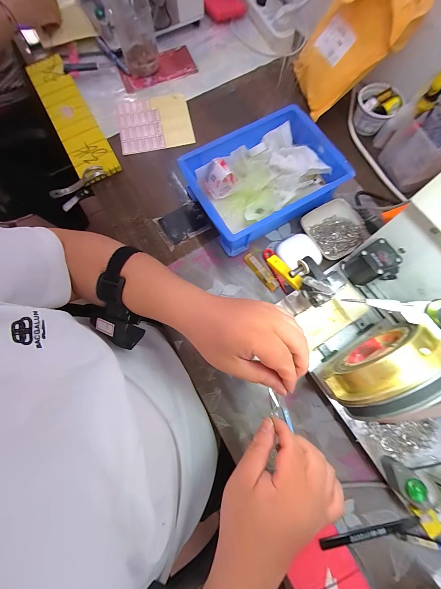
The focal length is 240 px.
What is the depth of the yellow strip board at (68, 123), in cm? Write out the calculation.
Edge pixels: (47, 57), (106, 175)
Actual span ≈ 28.0 cm
Span in the image = √((106 − 47)² + (175 − 57)²) = 132 px
Depth = focal length × actual span / span in the image = 240 × 28.0 / 132 = 50.9 cm
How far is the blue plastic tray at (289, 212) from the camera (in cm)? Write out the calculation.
Edge pixels: (203, 209), (326, 136)
Actual span ≈ 25.5 cm
Span in the image = √((326 − 203)² + (209 − 136)²) = 143 px
Depth = focal length × actual span / span in the image = 240 × 25.5 / 143 = 42.8 cm
